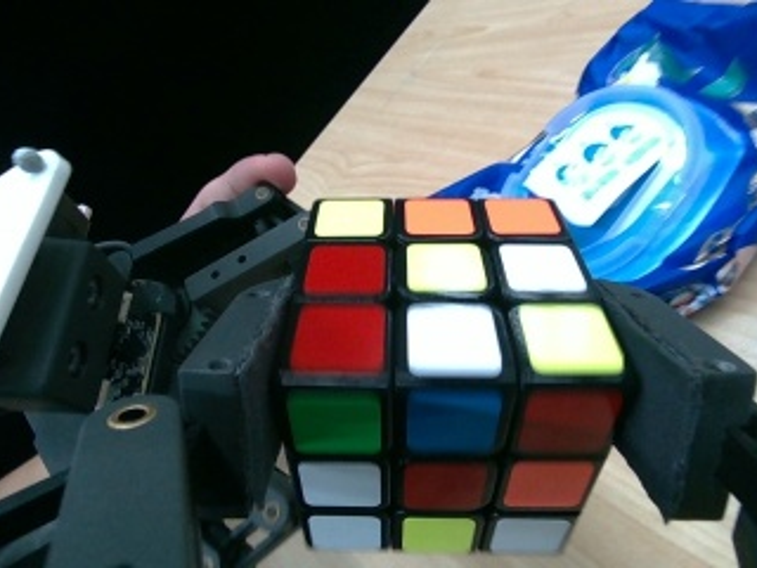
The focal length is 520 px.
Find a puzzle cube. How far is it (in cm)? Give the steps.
Position in the image: (448, 356)
Edges: (280, 376), (623, 376)
Size in the image = 623 - 280 = 343 px
Real size ≈ 5.3 cm
Depth = focal length * real size / size in the image = 520 * 5.3 / 343 = 8.0 cm
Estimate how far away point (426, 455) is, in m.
0.087
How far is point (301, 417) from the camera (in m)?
0.081
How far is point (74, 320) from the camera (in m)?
0.125
